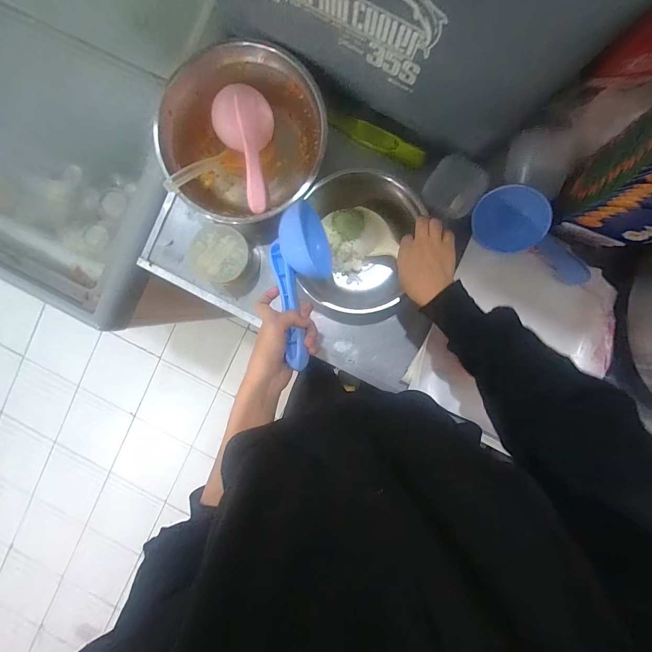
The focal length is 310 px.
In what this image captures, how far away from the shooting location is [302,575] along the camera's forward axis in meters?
0.302

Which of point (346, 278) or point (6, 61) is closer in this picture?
point (346, 278)

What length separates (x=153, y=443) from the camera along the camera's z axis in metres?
1.546

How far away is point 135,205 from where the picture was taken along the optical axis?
1.868ft

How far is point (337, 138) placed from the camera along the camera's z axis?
1.752 ft

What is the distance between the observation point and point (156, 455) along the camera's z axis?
1.574 meters

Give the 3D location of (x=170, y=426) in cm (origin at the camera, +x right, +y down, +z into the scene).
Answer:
(-76.6, 49.6, 154.7)

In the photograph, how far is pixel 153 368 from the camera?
1.433 m

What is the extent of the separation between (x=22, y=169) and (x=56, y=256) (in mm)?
274

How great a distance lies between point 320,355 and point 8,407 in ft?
6.218

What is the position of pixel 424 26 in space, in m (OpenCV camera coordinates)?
(0.097, -0.294, 0.309)

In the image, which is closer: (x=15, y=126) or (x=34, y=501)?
(x=15, y=126)

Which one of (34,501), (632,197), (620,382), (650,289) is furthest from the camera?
(34,501)

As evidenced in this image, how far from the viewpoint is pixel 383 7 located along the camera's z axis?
31.3cm

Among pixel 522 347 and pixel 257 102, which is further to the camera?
pixel 257 102

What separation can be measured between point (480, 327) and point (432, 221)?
0.497ft

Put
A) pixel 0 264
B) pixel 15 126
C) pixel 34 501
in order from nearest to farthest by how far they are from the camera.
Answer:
pixel 0 264 < pixel 15 126 < pixel 34 501

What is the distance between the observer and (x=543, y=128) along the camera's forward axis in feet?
1.428

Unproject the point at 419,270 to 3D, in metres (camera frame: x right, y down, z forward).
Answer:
(0.120, -0.071, 0.403)

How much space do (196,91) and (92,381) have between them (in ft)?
4.830

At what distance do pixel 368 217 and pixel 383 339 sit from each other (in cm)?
20.2

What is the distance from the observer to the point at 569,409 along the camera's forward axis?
12.22 inches

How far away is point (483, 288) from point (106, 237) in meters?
0.704
